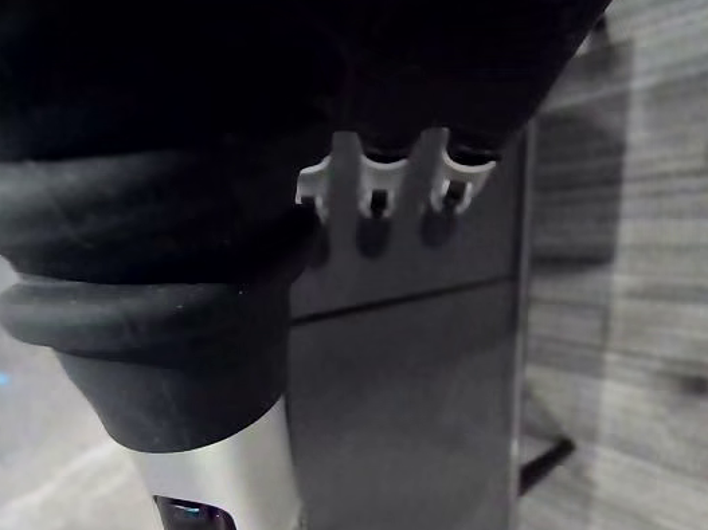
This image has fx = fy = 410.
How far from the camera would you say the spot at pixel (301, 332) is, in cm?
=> About 31.4 cm.
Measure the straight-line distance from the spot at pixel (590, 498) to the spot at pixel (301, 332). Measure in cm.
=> About 62.5 cm.
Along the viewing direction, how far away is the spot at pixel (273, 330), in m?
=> About 0.068 m.
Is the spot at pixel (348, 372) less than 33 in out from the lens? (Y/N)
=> Y.
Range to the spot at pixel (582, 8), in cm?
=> About 7.1 cm.
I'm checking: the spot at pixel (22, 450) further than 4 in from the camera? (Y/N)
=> Y.
